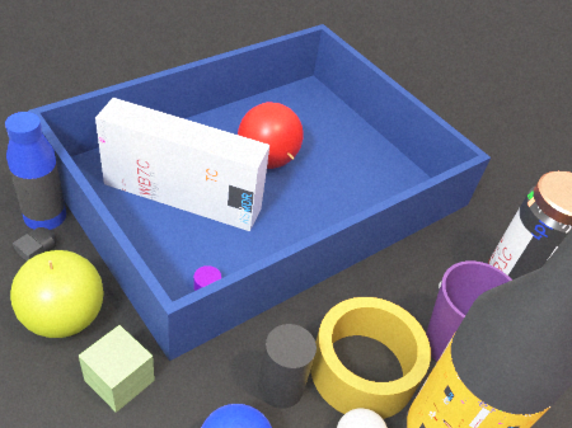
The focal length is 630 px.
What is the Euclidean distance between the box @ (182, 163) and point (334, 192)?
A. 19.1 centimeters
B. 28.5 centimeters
A
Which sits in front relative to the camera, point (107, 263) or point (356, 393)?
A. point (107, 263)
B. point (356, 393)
B
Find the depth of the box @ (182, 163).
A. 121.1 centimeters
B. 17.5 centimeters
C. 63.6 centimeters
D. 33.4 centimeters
C
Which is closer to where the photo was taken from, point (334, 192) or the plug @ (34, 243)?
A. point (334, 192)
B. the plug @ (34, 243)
B
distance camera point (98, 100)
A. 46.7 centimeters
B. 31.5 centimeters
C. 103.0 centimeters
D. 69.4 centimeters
D
